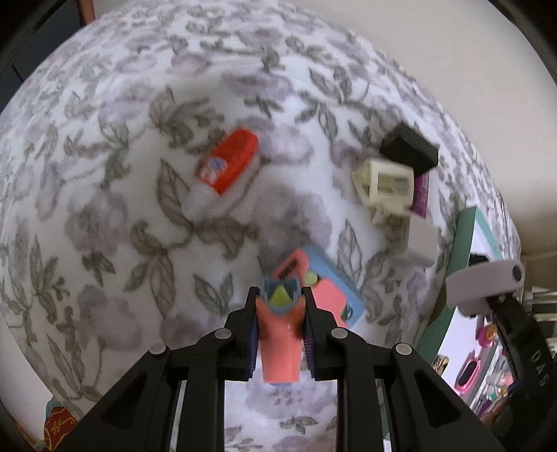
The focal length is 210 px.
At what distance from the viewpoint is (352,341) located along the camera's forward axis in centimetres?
7.0

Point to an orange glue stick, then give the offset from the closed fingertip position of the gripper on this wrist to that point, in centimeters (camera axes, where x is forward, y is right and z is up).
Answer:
(228, 167), offset (0.2, -3.2, 8.2)

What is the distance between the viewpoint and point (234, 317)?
0.09m

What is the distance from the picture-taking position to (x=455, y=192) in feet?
0.70

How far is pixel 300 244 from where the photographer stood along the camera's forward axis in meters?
0.16

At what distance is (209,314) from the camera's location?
135 millimetres

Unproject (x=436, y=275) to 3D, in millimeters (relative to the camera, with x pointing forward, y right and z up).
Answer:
(186, 175, -40)

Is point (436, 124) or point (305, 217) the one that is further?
point (436, 124)

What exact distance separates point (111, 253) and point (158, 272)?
43 millimetres

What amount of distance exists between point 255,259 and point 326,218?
64mm

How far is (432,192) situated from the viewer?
201 mm

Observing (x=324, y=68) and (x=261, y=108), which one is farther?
(x=324, y=68)

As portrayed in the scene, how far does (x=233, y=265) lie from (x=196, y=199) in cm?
5.1

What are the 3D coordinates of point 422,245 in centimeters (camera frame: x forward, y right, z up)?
(15.3, 12.4, -0.6)

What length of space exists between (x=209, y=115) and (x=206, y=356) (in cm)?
17.6

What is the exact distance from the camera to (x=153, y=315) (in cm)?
12.6

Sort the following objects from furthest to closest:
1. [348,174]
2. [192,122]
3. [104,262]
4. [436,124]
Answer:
[436,124], [348,174], [192,122], [104,262]

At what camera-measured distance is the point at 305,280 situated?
0.13m

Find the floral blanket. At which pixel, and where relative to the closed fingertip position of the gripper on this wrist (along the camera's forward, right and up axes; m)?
(104, 209), offset (-0.005, -0.135, 0.058)
